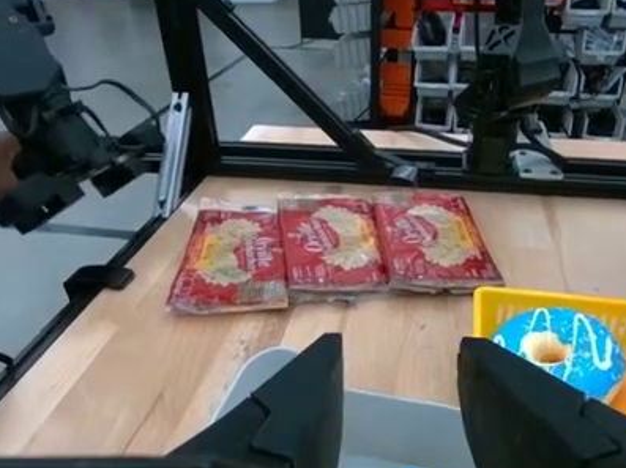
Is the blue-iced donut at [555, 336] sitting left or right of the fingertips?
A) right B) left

A

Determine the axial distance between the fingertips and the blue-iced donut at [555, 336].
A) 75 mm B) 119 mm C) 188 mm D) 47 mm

C

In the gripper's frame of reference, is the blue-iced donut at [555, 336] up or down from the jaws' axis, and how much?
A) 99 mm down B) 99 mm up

A

